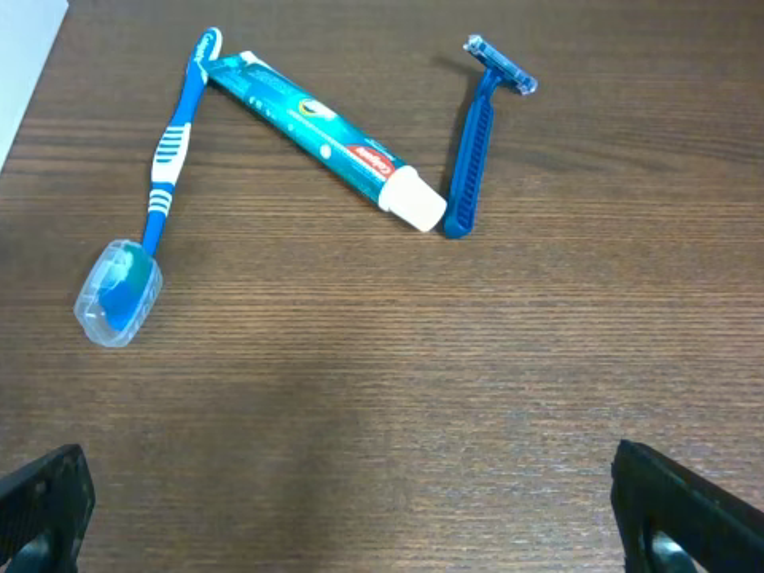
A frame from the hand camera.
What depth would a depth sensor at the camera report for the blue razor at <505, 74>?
0.267 meters
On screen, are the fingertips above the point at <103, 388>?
no
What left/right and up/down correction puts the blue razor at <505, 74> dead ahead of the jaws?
right 0.085 meters, then up 0.060 meters
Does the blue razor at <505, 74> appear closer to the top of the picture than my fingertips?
yes
